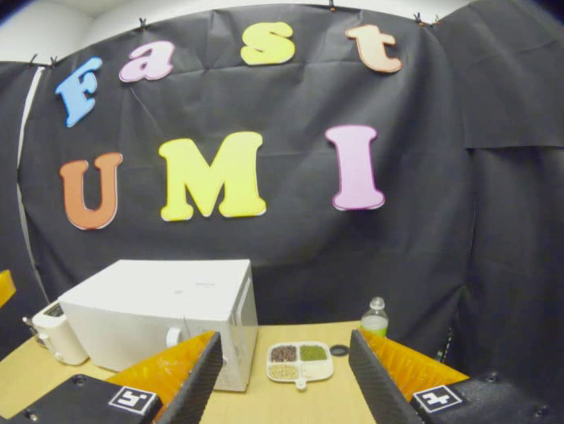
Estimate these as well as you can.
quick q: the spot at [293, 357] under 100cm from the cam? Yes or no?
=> yes
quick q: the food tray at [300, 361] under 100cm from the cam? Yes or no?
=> yes
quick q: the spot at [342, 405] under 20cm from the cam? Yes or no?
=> no
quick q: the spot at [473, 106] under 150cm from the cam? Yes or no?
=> yes
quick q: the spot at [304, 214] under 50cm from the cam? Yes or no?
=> no
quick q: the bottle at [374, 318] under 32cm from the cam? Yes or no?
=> no
